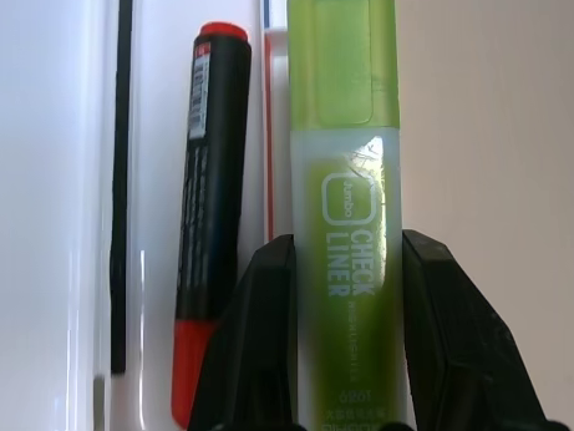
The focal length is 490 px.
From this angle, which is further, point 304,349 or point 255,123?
point 255,123

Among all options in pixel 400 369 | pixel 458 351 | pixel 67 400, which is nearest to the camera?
pixel 458 351

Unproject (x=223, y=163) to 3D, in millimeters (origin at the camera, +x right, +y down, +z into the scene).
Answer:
(-19, -16, 150)

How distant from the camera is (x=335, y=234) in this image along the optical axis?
10.8 cm

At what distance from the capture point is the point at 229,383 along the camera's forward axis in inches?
2.99

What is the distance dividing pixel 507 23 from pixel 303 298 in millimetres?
125

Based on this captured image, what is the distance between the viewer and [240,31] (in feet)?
0.522

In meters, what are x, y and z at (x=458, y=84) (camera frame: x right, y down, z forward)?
(0.058, -0.044, 0.164)

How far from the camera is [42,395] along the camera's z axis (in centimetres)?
13.5

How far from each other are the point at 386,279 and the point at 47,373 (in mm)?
97

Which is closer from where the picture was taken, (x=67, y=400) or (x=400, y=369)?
(x=400, y=369)

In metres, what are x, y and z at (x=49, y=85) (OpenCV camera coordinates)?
(-0.070, -0.038, 0.150)

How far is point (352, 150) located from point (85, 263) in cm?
9.0

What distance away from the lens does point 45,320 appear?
0.139 metres

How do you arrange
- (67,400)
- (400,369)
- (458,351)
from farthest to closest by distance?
1. (67,400)
2. (400,369)
3. (458,351)

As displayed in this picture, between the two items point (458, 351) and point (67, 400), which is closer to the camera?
point (458, 351)

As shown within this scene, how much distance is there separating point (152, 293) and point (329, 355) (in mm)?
71

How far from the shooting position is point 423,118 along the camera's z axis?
163mm

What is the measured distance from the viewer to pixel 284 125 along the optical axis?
0.161 meters

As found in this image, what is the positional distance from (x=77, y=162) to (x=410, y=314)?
11.0 cm

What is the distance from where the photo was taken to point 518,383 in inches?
2.88

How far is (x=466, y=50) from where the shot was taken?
16.6 cm
